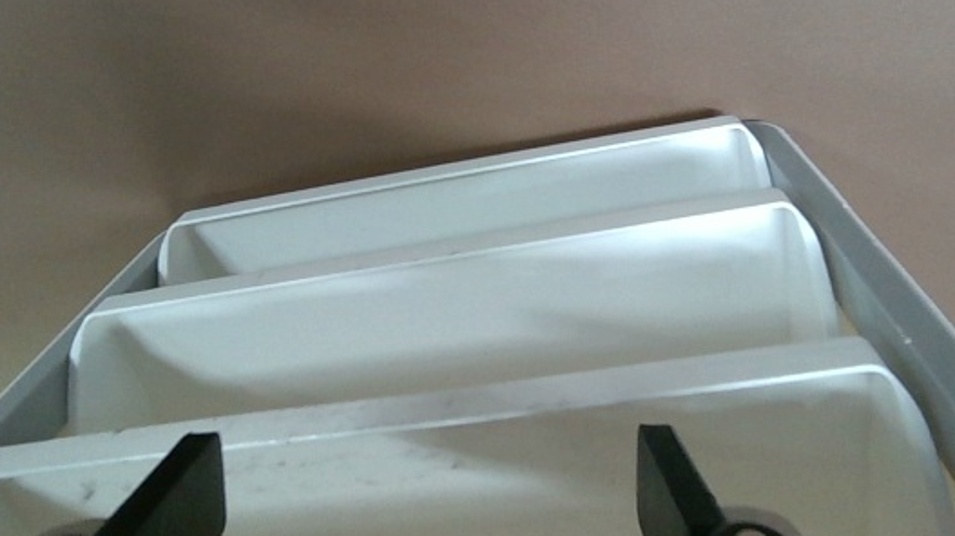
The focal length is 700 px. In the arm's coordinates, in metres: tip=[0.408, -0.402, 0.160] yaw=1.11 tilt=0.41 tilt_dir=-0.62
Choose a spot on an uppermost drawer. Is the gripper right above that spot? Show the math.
Uppermost drawer: at (437, 477)
Where the gripper would land: (438, 413)
Offset right in the image ≈ -0.001 m
Offset up in the image ≈ -0.018 m
Image right, in the arm's axes = (cos(yaw), sin(yaw)) = (cos(1.11), sin(1.11)) = (0.445, 0.896)
Image up, in the arm's axes = (-sin(yaw), cos(yaw)) = (-0.896, 0.445)
Move = offset right × image right + offset up × image up = -0.001 × (0.445, 0.896) + (-0.018) × (-0.896, 0.445) = (0.016, -0.009) m
New position = tip + move = (0.408, -0.402) + (0.016, -0.009) = (0.424, -0.411) m
Length of the move = √(0.016² + (-0.009)²) = 0.018 m
Lined up (within 0.02 m)? 0.018 < 0.02, so yes
